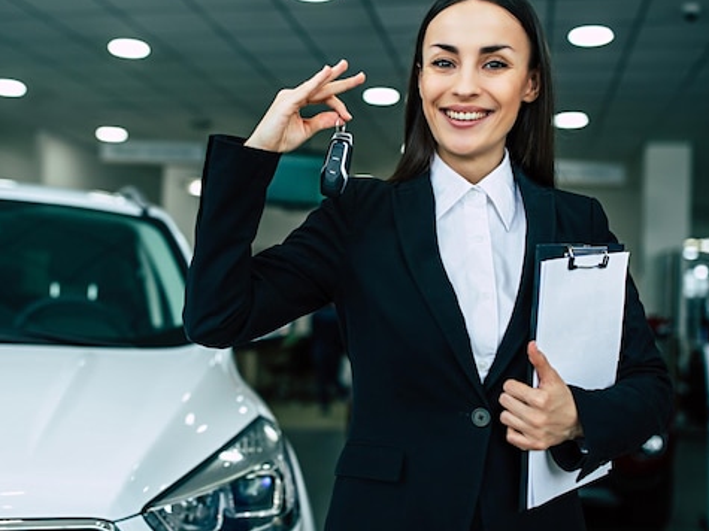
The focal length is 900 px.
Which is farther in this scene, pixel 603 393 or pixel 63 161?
pixel 63 161

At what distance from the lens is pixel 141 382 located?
1.94 meters

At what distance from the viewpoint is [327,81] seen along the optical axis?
1.11 m

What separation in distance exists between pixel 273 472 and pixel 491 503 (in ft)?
2.66

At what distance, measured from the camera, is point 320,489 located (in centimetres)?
550

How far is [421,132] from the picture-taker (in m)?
1.26

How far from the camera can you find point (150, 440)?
1.64 metres

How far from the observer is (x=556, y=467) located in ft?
3.53

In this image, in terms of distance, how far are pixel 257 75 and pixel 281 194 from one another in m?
1.46

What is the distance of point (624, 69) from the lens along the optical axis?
8042 millimetres

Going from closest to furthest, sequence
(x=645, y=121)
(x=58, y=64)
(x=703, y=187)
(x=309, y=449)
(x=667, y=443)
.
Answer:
(x=667, y=443) < (x=309, y=449) < (x=58, y=64) < (x=645, y=121) < (x=703, y=187)

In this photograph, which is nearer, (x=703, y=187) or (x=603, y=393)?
(x=603, y=393)

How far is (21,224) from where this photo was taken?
8.89ft

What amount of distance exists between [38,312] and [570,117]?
8.53 meters

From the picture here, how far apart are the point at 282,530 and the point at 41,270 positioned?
1312 millimetres

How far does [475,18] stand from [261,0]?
566cm

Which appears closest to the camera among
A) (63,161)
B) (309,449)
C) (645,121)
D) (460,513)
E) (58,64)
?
(460,513)

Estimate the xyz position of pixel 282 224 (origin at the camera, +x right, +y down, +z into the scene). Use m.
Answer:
(-1.05, -0.60, 13.15)

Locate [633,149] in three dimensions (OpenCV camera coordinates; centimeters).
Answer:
(379, -157, 1227)

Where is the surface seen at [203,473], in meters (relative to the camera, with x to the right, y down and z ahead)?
(-0.28, 0.38, 1.64)

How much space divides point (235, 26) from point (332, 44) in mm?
859

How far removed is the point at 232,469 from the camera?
1.70 m
